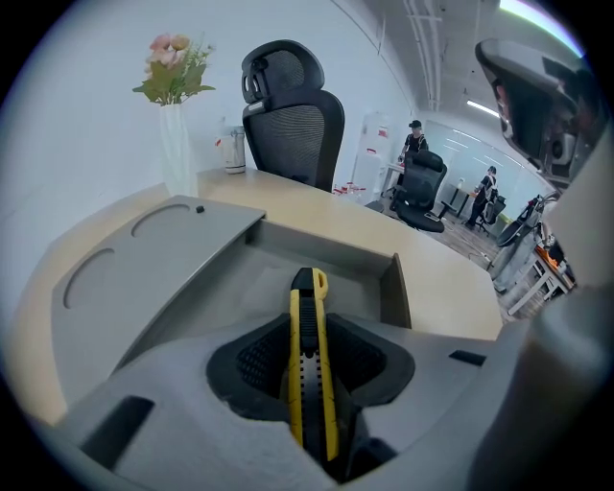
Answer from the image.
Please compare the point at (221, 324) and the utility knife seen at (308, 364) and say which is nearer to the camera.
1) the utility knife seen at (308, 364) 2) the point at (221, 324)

1

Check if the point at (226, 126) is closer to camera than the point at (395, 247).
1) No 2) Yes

1

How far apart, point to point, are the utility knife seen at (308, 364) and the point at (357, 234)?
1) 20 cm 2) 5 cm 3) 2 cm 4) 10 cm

1

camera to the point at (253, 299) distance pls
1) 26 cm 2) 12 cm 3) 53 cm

2

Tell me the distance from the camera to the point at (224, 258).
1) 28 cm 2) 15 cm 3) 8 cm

2

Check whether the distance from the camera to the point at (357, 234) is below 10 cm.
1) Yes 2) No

2

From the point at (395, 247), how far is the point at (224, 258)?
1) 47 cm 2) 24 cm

2

